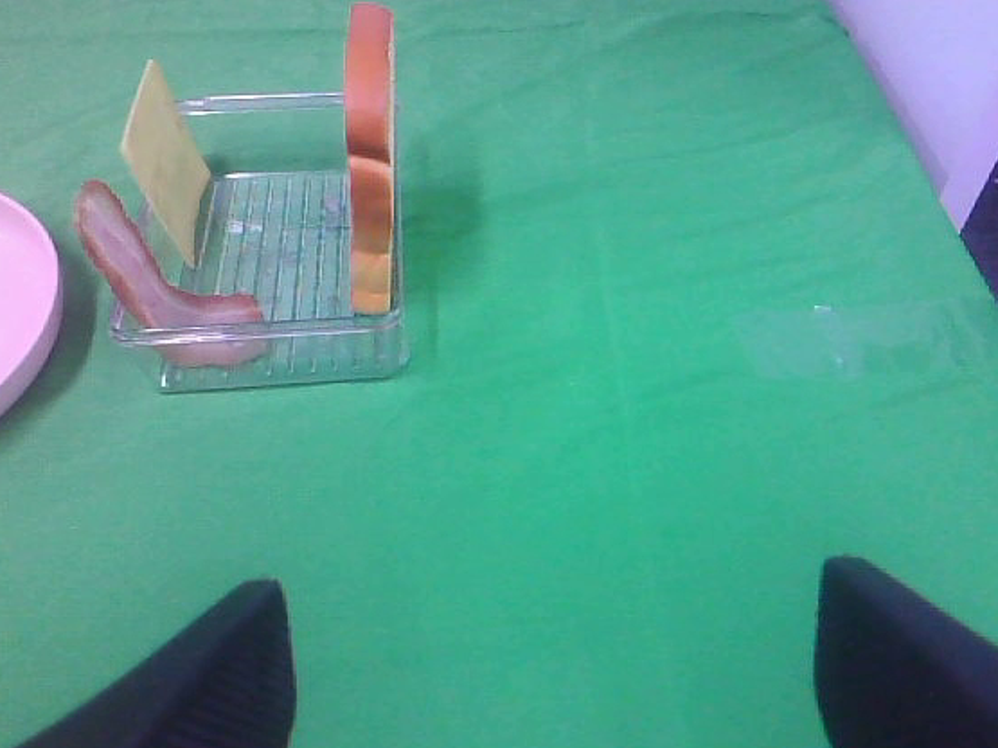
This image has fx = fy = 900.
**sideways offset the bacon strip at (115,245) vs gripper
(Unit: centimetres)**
left by 19.0 centimeters

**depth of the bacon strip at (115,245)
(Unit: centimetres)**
41.9 centimeters

